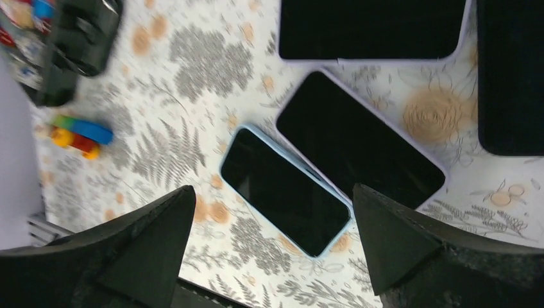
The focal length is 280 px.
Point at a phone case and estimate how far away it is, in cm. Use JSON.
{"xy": [301, 166], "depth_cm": 26.7}
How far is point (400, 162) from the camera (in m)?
0.221
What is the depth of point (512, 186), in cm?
19.8
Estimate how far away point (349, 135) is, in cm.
23.8
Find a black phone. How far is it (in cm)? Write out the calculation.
Position in the image: (346, 142)
Edge pixels: (290, 98), (421, 204)
Apparent size = √((421 − 290)² + (204 − 98)²) = 169 px
Real size ≈ 14.3 cm
Distance from the camera = focal length × real size / apparent size = 280 × 14.3 / 169 = 23.7 cm
